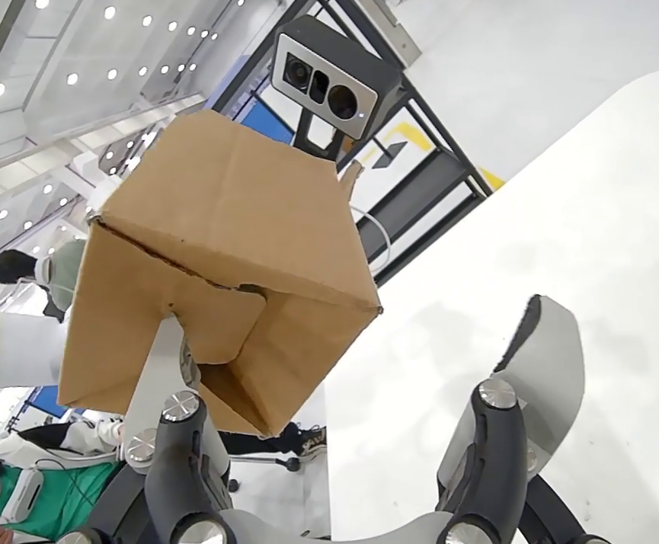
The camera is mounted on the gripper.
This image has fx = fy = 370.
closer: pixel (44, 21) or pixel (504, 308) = Pixel (504, 308).
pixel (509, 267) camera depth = 1.3 feet.
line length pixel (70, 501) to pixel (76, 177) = 16.6 feet.
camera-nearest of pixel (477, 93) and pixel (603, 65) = Pixel (603, 65).
